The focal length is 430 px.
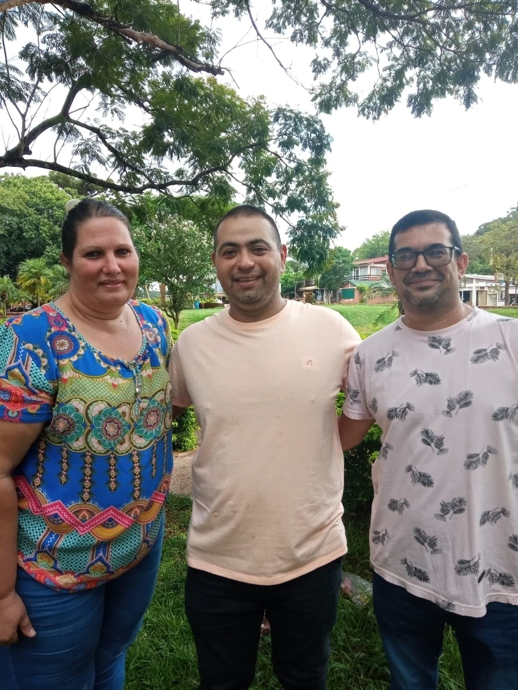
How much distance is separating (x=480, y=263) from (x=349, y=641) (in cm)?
4279

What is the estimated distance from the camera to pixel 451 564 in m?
1.50

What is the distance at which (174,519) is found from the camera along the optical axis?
4.35 meters

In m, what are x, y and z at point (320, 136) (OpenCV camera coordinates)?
(0.97, -3.29, 6.73)

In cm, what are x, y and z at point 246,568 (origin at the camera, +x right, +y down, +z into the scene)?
(-5, 90, 171)

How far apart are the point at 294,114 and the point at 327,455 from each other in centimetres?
631

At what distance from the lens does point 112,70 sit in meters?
5.90

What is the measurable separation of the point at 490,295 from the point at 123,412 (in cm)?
3804

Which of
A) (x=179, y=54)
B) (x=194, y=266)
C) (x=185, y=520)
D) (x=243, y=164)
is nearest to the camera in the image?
(x=185, y=520)

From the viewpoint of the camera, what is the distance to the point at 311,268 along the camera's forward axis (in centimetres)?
709

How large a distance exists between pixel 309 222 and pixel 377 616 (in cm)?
611

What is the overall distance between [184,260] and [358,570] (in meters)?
15.3

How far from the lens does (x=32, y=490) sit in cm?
150

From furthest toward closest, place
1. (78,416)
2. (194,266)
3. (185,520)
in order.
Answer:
(194,266) > (185,520) > (78,416)

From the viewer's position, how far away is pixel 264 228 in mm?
1900

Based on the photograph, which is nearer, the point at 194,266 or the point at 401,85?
the point at 401,85

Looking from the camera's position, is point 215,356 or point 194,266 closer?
point 215,356

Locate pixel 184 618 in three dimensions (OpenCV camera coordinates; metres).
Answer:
(-0.51, 1.88, 2.93)

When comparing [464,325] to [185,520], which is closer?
[464,325]

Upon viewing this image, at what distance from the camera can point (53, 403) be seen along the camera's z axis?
148 centimetres

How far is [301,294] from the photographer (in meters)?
50.6

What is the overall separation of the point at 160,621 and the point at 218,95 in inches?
267

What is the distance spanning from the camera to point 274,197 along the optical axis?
722 cm
